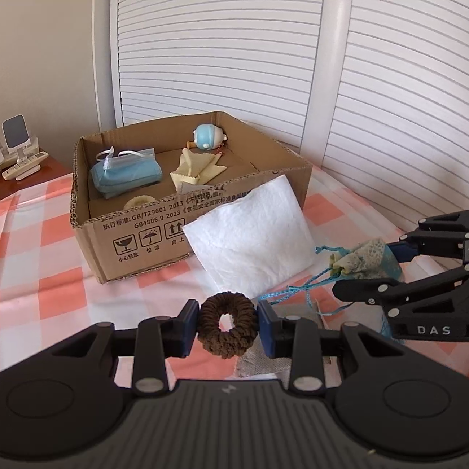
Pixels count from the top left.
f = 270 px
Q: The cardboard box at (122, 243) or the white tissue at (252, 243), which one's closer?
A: The cardboard box is the nearer one.
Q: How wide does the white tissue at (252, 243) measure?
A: I'd say 4.4 in.
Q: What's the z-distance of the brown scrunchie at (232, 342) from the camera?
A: Approximately 5.1 in.
